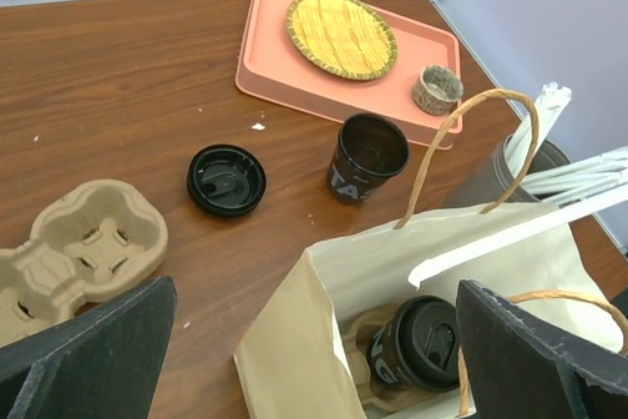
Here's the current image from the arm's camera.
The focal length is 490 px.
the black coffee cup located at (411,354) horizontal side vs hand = right
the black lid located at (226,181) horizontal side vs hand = left
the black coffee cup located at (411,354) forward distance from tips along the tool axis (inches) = 4.3
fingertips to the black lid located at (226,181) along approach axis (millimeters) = 328
